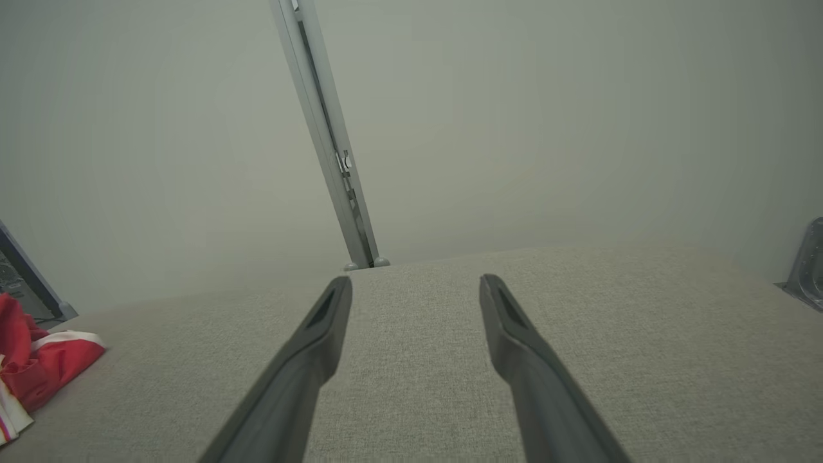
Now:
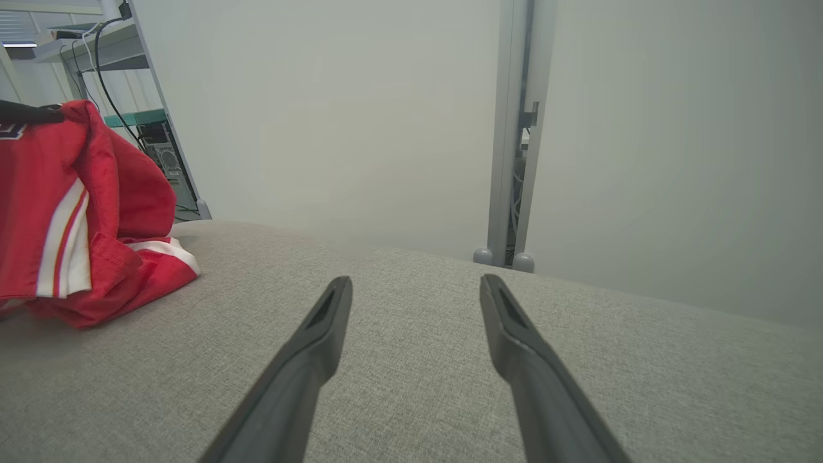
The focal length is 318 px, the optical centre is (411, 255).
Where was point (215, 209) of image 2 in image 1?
[79, 306]
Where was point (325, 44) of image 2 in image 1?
[164, 136]
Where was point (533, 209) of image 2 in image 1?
[374, 227]
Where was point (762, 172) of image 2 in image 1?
[492, 168]
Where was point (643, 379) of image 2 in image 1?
[406, 302]
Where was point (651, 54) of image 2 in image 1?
[406, 112]
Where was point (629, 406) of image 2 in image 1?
[396, 316]
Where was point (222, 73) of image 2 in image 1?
[61, 174]
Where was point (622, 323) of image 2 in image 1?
[405, 280]
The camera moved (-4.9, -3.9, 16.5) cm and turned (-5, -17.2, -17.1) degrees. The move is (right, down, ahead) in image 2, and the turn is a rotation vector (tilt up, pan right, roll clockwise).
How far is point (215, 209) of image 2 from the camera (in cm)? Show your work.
Match in image 1: (79, 306)
Lens distortion: too large to triangulate
Depth ≈ 103.1 cm
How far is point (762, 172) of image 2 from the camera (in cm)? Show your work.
Match in image 1: (492, 168)
Lens distortion: too large to triangulate
Depth ≈ 37.5 cm
